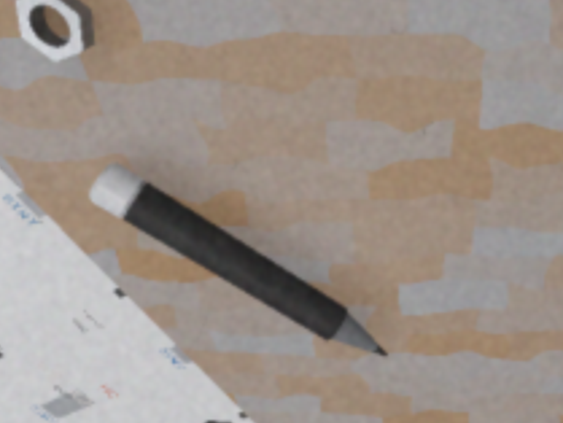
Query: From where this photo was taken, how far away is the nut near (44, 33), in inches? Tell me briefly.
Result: Estimated at 6.1 inches.
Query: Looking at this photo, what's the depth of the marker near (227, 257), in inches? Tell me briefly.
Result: Somewhere near 6.5 inches.
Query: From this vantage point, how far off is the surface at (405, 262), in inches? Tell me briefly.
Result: Looks like 6.6 inches.
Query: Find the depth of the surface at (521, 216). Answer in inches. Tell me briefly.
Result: 6.0 inches, roughly.
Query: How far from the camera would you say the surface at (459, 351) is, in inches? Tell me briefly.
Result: Close to 7.0 inches.
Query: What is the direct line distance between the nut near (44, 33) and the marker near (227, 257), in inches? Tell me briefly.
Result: Close to 2.5 inches.
